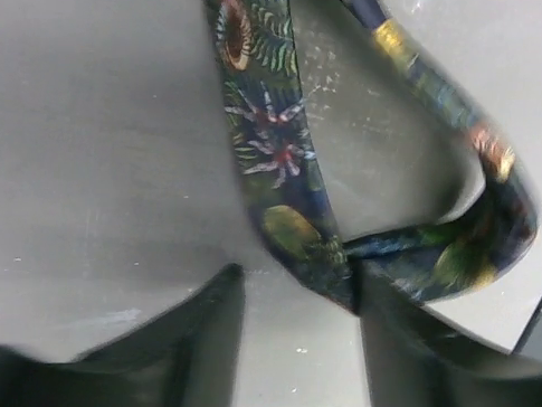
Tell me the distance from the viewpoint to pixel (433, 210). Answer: 15.4 cm.
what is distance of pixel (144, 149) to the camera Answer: 12.9 cm.
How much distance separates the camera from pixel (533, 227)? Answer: 13.9 cm.
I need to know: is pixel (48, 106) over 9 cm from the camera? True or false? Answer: True.
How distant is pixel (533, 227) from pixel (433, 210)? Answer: 3.3 cm.
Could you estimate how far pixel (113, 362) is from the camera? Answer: 6.7 cm.
